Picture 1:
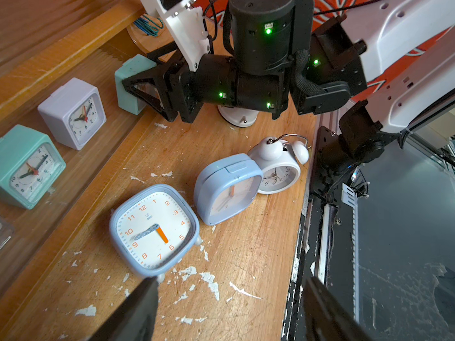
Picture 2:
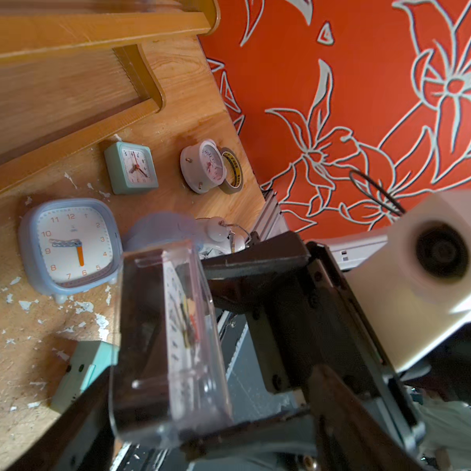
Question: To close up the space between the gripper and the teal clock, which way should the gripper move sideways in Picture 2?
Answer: left

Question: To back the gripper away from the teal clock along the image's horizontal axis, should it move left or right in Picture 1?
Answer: right

